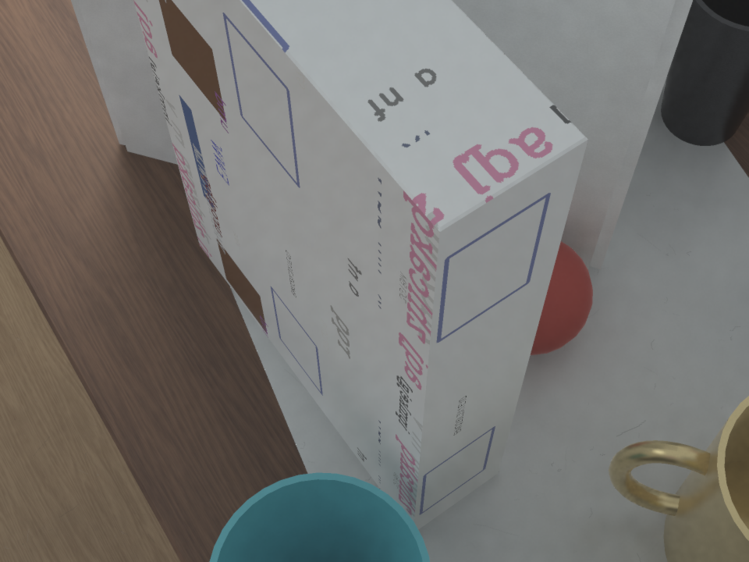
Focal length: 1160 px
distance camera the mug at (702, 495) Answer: I'd say 49.4 cm.
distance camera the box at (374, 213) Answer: I'd say 35.2 cm.
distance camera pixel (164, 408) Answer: I'd say 59.6 cm.
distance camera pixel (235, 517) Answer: I'd say 48.1 cm.
